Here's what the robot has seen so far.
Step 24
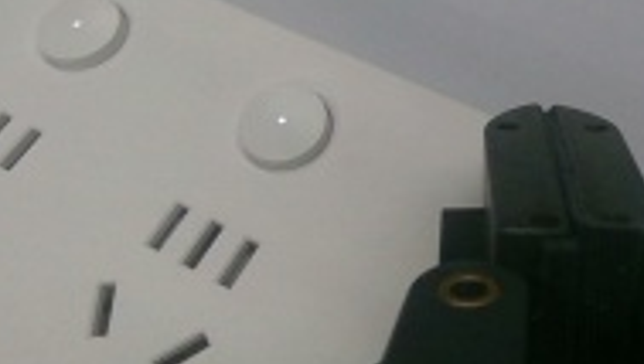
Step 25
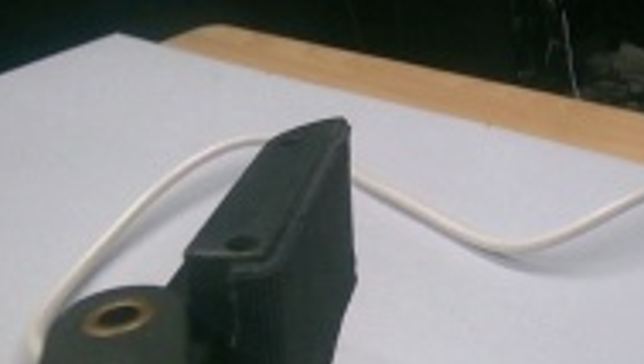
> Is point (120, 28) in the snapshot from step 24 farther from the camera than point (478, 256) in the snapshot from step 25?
No.
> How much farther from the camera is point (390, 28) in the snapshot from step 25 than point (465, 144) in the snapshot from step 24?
152.8cm.
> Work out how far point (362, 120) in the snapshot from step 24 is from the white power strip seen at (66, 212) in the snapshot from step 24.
Around 4.7cm.
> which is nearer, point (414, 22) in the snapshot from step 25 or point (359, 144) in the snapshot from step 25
Point (359, 144) in the snapshot from step 25.
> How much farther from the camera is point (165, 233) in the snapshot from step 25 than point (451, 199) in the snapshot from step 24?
29.6cm.
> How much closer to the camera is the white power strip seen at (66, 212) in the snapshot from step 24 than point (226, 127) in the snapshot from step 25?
39.0cm.
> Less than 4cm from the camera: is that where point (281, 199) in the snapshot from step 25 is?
No.
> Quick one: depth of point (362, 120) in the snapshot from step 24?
Around 11.9cm.
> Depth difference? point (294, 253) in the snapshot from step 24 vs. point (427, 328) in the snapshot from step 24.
Around 4.4cm.
